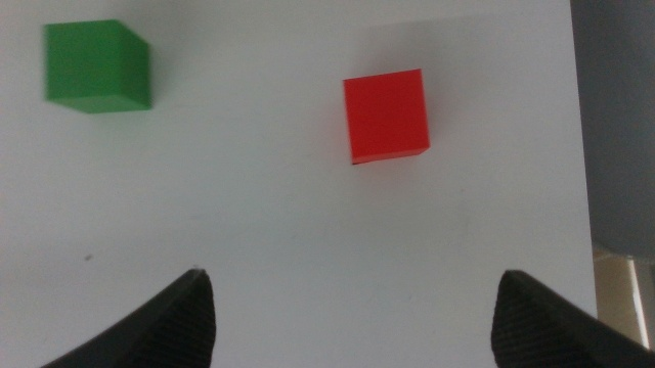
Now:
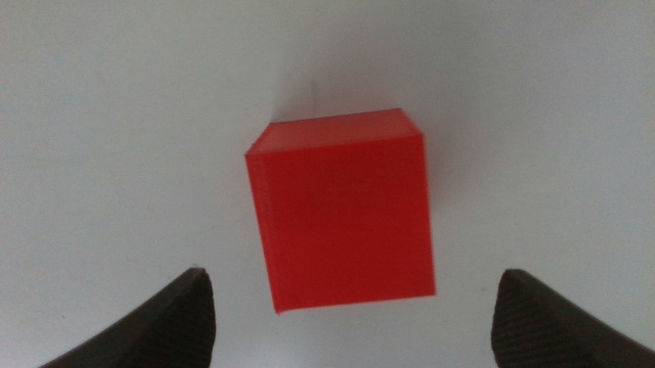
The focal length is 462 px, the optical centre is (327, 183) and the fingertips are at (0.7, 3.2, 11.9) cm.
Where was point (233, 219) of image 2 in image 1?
[324, 148]
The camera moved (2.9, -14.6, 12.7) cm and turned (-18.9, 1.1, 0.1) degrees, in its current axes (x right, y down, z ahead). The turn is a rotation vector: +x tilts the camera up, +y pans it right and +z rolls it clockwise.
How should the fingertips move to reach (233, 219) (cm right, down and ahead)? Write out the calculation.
Match in image 1: (324, 148)
Lens distortion: small
Without the rotation = (324, 148) rotated by (18.9, -1.1, -0.1) degrees = (314, -15)
Disparity in y = -15 - 219 = -234 px
Pixels from centre = -15 - 183 = -198 px
Depth = (focal length * move down - pixels from centre * move ahead) / disparity = (462 * (-14.6) - (-198) * 12.7) / (-234) = (-6745.2 - (-2514.6)) / (-234) = -4230.6 / (-234) = 18.1 cm
Right of the camera = (x - centre x) * depth / focal length = (233 - 327) * 18.1 / 462 = -3.7 cm
Down from the camera = (y - centre y) * depth / focal length = (219 - 183) * 18.1 / 462 = 1.4 cm
Offset = (right, down, depth) - fingertips = (-3.7, 1.4, 18.1) - (0.7, 3.2, 11.9) = (-4.4, -1.8, 6.2) cm
Would closing now pinch that exact spot? no
